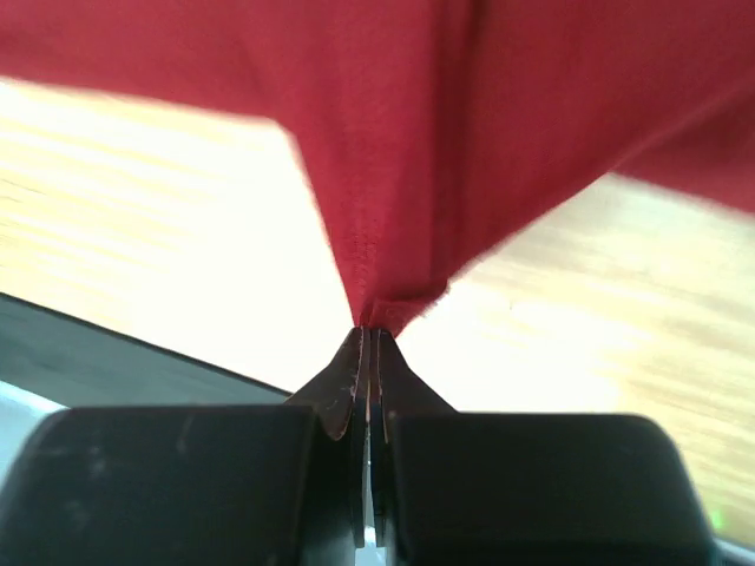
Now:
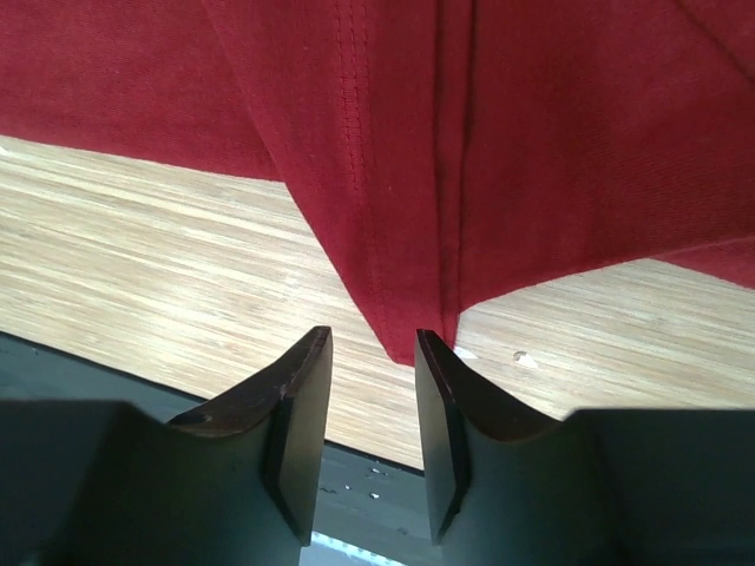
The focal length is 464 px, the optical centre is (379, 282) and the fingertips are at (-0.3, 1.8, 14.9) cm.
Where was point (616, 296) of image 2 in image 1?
[608, 240]
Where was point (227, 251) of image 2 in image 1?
[224, 198]
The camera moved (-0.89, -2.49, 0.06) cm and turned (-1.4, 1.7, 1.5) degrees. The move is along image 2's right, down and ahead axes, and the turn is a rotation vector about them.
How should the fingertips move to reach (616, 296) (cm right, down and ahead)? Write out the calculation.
Same point in image 1: (608, 240)
Lens distortion: small
With the camera's turn undone = (608, 240) rotated by (1.4, -1.7, -1.5) degrees = (590, 223)
Shift in y = 223 − 296 = -73 px
Pixels from centre = 223 − 282 = -59 px
Depth = (focal length × move down − pixels from centre × move ahead) / shift = (464 × (-2.49) − (-59) × 0.06) / (-73) = (-1155.36 − (-3.54)) / (-73) = -1151.82 / (-73) = 15.8 cm
Right of the camera = (x − centre x) × depth / focal length = (616 − 379) × 15.8 / 464 = 8.1 cm
Down from the camera = (y − centre y) × depth / focal length = (296 − 282) × 15.8 / 464 = 0.5 cm
From the fingertips = (right, down, depth) − fingertips = (8.1, 0.5, 15.8) − (-0.3, 1.8, 14.9) = (8.4, -1.3, 0.9) cm
Would closing now pinch that exact spot? no
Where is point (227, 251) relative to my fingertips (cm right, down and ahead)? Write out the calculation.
Same point in image 1: (224, 198)
Lens distortion: small
With the camera's turn undone = (224, 198) rotated by (1.4, -1.7, -1.5) degrees = (205, 190)
Shift in y = 190 − 251 = -61 px
Pixels from centre = 190 − 282 = -92 px
Depth = (focal length × move down − pixels from centre × move ahead) / shift = (464 × (-2.49) − (-92) × 0.06) / (-61) = (-1155.36 − (-5.52)) / (-61) = -1149.84 / (-61) = 18.8 cm
Right of the camera = (x − centre x) × depth / focal length = (227 − 379) × 18.8 / 464 = -6.2 cm
Down from the camera = (y − centre y) × depth / focal length = (251 − 282) × 18.8 / 464 = -1.3 cm
From the fingertips = (right, down, depth) − fingertips = (-6.2, -1.3, 18.8) − (-0.3, 1.8, 14.9) = (-5.9, -3.1, 3.9) cm
Would closing now pinch that exact spot? no
